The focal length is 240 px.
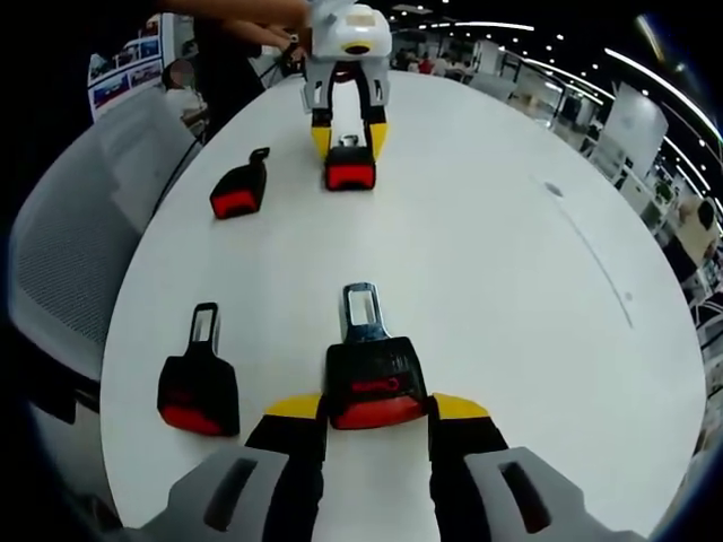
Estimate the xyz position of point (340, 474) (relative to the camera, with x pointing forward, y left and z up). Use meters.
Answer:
(0.103, 0.016, -0.111)

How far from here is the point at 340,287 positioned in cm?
17.3

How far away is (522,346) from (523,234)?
13.5cm

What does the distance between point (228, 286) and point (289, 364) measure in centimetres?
8.3

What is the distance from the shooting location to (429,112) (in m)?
0.46

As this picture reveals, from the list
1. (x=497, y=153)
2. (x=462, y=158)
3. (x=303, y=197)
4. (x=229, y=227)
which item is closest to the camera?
(x=229, y=227)

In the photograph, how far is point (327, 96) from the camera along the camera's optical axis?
0.20 meters

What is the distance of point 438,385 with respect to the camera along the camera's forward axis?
0.446 ft

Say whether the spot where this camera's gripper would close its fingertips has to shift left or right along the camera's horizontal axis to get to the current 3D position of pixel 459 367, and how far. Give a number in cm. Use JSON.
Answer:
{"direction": "right", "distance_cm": 5.5}

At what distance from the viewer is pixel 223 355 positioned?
0.450 feet

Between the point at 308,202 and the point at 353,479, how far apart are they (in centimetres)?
23.4

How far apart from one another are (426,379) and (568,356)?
135 mm

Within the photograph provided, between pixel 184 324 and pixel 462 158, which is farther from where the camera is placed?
pixel 462 158

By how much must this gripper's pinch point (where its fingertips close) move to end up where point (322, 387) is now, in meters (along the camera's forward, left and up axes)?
(0.007, 0.032, -0.003)

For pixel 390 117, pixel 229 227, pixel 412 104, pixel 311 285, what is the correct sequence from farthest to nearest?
pixel 412 104 → pixel 390 117 → pixel 229 227 → pixel 311 285

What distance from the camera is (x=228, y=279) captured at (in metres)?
0.17

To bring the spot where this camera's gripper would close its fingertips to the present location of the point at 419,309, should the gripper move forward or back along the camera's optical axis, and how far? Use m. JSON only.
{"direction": "forward", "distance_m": 0.041}

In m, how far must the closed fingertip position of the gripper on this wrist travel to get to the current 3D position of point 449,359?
0.05

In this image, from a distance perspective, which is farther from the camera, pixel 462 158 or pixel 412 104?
pixel 412 104

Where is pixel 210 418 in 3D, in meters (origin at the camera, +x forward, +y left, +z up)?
(0.090, 0.083, -0.073)

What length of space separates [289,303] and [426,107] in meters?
0.60

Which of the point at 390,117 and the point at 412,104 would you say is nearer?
the point at 390,117

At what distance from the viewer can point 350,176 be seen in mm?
223

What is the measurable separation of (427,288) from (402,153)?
22.4 centimetres

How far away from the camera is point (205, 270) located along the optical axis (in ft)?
0.57

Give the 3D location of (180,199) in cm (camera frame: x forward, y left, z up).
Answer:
(23.7, 25.7, 11.0)

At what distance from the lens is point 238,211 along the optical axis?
0.20 meters
